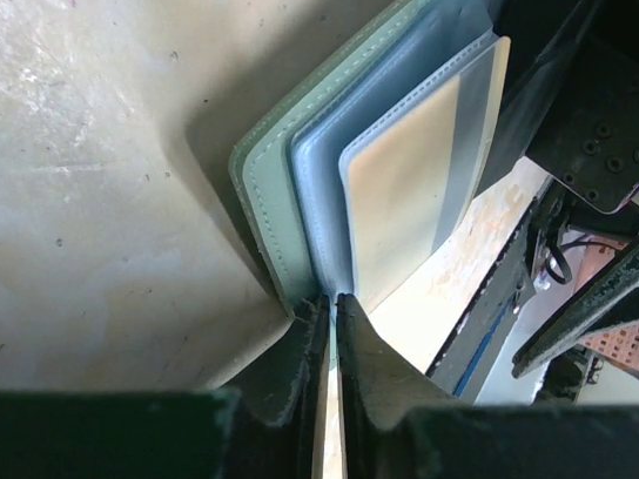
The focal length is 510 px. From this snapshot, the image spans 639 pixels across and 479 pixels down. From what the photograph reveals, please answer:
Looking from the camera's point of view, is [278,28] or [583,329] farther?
[583,329]

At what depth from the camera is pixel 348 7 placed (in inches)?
4.90

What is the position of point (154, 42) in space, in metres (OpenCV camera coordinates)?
(-0.028, -0.033, 0.085)

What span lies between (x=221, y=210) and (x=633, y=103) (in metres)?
0.13

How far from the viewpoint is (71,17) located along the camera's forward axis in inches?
2.87

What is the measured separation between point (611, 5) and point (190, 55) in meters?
0.14

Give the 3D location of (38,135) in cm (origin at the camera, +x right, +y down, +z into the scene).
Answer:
(-4.1, -1.5, 7.4)

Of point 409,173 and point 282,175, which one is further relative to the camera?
point 409,173

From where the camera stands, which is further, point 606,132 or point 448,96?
point 606,132

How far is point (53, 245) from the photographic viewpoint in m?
0.08

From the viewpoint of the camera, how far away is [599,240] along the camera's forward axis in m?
0.46

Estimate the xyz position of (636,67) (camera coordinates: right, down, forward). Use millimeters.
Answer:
(96, -52, 150)

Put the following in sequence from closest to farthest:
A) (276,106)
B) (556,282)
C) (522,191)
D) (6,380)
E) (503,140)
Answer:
(6,380), (276,106), (503,140), (522,191), (556,282)

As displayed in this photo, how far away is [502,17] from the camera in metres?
0.15

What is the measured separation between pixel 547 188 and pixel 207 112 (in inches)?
15.00

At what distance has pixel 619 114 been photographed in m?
0.16

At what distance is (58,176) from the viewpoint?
0.257 ft

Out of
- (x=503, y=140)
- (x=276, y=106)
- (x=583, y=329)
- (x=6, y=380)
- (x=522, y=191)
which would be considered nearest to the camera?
(x=6, y=380)

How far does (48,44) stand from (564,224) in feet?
1.45

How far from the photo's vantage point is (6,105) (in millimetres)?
69

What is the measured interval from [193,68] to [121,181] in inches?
0.96

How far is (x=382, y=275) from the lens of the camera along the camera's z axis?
0.549 ft
